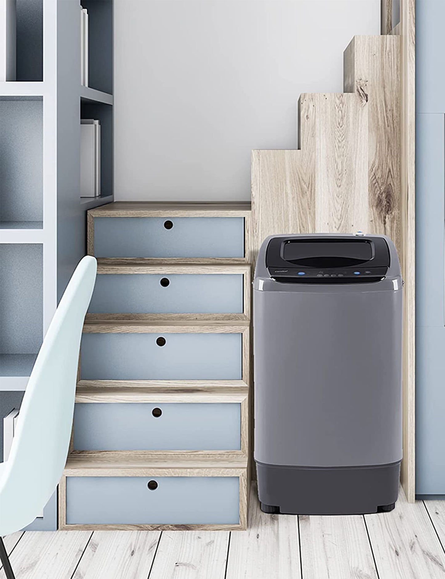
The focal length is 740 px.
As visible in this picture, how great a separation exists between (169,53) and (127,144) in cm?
42

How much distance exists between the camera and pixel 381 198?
2.67 m

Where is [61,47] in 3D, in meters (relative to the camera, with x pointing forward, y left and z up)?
(2.33, 0.51, 0.76)

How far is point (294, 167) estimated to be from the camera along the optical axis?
8.78ft

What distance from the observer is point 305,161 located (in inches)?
105

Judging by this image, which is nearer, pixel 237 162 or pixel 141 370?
pixel 141 370

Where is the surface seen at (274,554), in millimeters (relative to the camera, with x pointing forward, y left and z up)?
(2217, -154, -792)

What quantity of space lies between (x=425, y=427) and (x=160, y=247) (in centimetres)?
113

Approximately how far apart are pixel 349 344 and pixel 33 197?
131 cm

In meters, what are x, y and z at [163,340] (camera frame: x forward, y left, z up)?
(2.47, 0.20, -0.17)

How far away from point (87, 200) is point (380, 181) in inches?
42.6

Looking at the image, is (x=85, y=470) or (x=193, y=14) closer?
(x=85, y=470)

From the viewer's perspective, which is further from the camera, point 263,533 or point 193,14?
point 193,14

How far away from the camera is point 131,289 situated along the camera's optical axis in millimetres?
2561

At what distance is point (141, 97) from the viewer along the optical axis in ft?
10.4

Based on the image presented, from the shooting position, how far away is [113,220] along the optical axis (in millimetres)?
2652

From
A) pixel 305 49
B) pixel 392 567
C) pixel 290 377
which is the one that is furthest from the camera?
pixel 305 49

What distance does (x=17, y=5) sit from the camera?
2.54 m

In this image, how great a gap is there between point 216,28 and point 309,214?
987mm

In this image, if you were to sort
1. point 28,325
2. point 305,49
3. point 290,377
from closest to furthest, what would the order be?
point 290,377 < point 28,325 < point 305,49

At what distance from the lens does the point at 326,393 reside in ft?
5.93

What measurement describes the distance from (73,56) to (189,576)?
5.55 feet

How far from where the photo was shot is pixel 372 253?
189 cm
